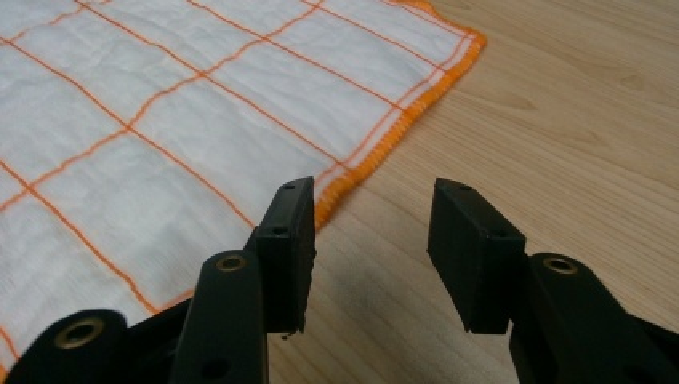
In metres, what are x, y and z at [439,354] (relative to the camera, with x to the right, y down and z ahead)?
(0.034, 0.054, 0.116)

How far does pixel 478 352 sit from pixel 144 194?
5.52 inches

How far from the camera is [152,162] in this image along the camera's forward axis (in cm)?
15.1

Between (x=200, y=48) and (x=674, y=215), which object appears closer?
(x=674, y=215)

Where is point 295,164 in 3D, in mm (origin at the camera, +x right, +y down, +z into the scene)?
(-19, -13, 154)

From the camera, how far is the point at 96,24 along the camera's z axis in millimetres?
201

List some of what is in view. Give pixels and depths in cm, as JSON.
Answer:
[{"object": "cloth", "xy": [160, 103], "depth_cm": 16.9}]

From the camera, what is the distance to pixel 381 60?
0.639 feet

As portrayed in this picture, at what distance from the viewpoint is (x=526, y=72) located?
0.195 meters

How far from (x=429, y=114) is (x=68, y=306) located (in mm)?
169

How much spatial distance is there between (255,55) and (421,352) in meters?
0.168

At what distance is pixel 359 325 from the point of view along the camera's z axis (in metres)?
0.120

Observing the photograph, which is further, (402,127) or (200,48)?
(200,48)

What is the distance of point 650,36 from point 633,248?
167 mm

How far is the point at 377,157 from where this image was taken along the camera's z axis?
0.519 feet

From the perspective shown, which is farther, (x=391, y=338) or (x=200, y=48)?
(x=200, y=48)

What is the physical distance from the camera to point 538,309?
0.061 metres

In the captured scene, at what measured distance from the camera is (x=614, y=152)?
16.7 centimetres
